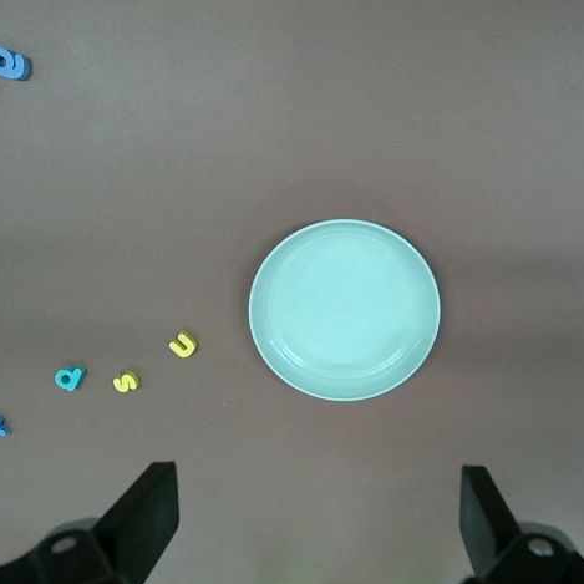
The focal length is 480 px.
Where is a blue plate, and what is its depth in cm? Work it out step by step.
Location: (345, 304)
Edge pixels: (279, 375), (410, 244)
Size in the image = sqrt((410 - 279)**2 + (375 - 244)**2) = 185 px
Real size ~ 19.6 cm
Depth = focal length * real size / size in the image = 480 * 19.6 / 185 = 50.9 cm
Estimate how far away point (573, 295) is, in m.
0.52
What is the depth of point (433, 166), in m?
0.48
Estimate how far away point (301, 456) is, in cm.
57.7
